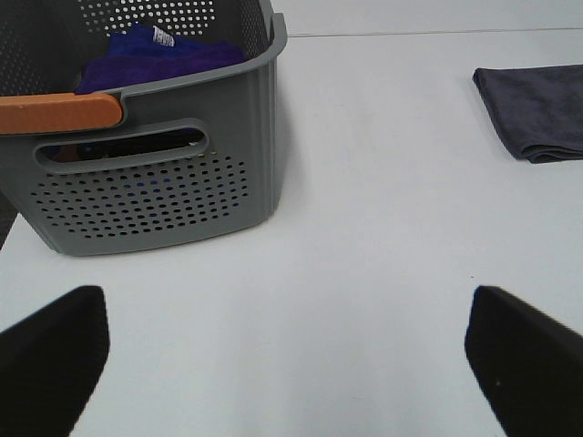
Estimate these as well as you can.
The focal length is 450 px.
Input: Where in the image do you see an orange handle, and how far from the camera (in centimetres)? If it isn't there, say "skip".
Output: (58, 114), 28 cm
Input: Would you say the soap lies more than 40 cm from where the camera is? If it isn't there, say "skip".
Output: skip
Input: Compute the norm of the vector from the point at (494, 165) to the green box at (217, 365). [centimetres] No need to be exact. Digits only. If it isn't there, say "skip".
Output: skip
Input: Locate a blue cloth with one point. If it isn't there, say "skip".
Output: (159, 50)
